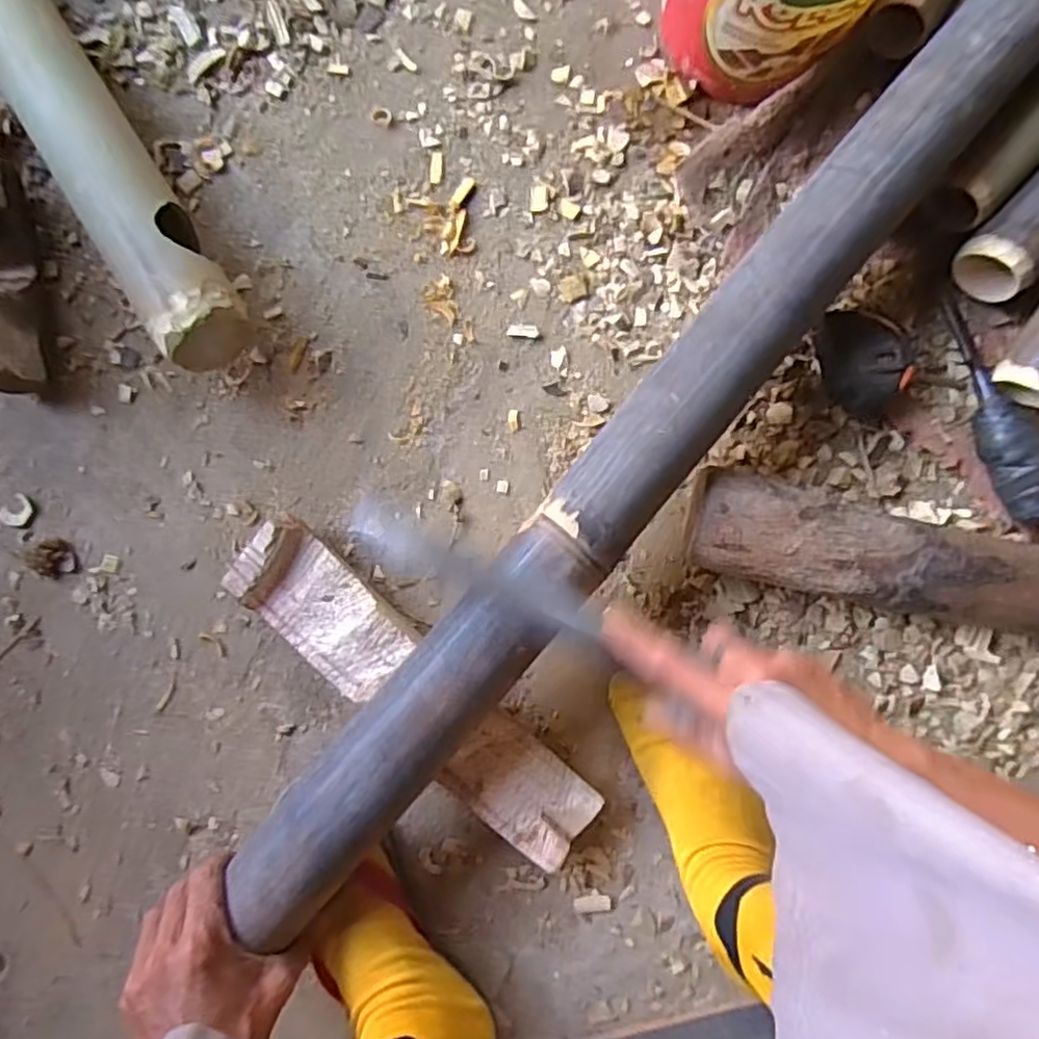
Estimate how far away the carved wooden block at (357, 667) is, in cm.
50.0
